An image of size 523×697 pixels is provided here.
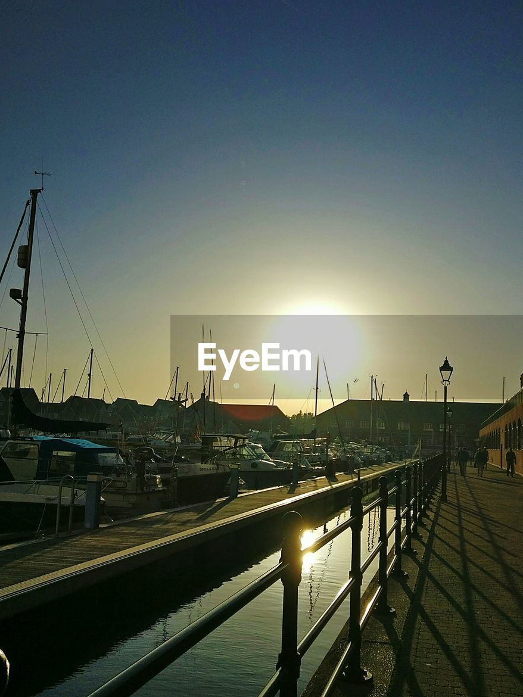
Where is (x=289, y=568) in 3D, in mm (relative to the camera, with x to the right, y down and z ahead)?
(132, 1027, 3231)

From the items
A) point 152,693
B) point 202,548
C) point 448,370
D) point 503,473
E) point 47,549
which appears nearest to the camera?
point 152,693

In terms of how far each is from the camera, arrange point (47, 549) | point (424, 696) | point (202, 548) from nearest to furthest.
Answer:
point (424, 696), point (47, 549), point (202, 548)

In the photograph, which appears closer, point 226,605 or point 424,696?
point 226,605

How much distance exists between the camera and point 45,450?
20.7 metres

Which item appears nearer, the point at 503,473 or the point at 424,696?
the point at 424,696

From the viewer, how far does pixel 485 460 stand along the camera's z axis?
41.2 m

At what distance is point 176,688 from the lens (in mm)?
7339

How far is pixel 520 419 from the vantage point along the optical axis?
1677 inches

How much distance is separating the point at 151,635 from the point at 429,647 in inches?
211

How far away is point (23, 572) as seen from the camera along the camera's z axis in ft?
31.4

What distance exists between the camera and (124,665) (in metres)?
8.58

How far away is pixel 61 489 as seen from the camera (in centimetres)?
1497

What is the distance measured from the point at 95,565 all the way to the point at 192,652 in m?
1.95

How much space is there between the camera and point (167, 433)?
53555 mm

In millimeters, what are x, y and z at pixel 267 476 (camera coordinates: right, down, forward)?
(328, 6750, 36578)

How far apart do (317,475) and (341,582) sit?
101 feet

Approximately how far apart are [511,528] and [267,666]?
8.11 meters

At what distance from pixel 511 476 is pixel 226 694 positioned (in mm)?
34948

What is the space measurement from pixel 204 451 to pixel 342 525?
3001 cm

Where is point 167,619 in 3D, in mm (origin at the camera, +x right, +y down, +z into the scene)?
(-1486, 4291, 10952)

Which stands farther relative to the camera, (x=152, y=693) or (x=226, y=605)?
(x=152, y=693)

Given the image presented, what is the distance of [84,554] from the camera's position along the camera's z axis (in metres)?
10.9
